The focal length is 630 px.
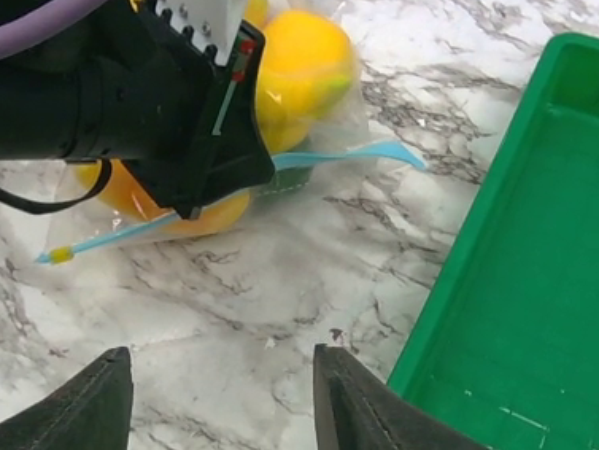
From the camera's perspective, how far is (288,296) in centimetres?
44.6

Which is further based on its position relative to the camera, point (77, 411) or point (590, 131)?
point (590, 131)

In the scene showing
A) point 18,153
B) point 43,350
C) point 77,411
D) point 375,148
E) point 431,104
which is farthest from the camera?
point 431,104

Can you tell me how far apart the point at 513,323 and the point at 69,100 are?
0.317 meters

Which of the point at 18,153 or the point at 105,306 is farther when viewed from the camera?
the point at 105,306

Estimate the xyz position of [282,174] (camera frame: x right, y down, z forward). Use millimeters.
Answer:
(-13, -36, 451)

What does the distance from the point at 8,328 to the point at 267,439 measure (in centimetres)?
21.1

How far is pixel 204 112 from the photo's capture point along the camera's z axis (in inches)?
11.68

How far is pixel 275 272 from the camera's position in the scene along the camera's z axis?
1.499 feet

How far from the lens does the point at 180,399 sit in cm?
40.9

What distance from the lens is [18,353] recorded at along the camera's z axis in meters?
0.430

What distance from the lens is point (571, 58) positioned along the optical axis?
48.4 centimetres

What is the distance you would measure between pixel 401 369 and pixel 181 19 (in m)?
0.217

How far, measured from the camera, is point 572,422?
0.391 meters

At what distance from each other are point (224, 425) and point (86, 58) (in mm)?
251

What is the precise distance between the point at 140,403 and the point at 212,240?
0.133 meters

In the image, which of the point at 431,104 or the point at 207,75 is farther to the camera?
the point at 431,104

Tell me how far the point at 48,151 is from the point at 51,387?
0.221 m

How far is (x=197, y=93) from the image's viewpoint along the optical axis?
0.982ft

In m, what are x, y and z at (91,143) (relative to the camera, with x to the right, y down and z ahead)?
(-0.092, -0.035, 0.271)

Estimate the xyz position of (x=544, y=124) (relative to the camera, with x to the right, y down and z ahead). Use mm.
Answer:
(191, -77, 512)

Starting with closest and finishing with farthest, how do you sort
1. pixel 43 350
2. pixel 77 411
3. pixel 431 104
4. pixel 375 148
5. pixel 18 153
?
pixel 77 411, pixel 18 153, pixel 43 350, pixel 375 148, pixel 431 104

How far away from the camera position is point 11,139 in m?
0.245
